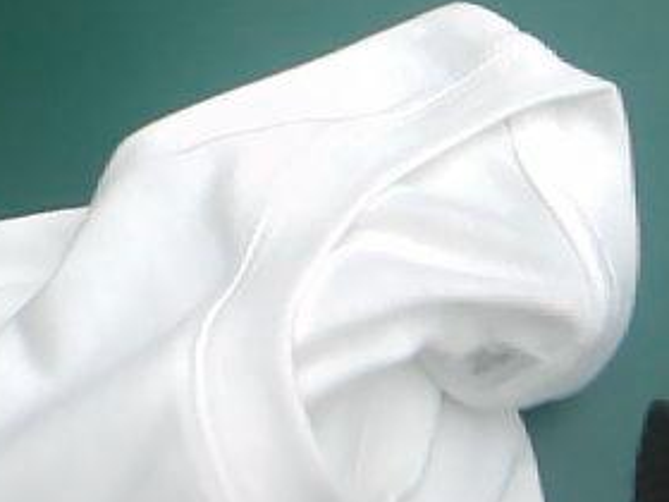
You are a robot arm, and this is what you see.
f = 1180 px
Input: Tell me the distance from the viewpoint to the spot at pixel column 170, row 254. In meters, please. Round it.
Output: about 0.29 meters
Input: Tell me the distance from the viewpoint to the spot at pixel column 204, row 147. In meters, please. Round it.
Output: about 0.30 meters
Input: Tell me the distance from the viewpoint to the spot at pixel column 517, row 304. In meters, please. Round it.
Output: about 0.27 meters
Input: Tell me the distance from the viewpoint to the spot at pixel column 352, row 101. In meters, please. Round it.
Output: about 0.31 meters
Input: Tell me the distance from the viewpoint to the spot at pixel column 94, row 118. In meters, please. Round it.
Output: about 0.33 meters
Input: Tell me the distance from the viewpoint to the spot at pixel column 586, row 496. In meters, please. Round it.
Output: about 0.30 meters
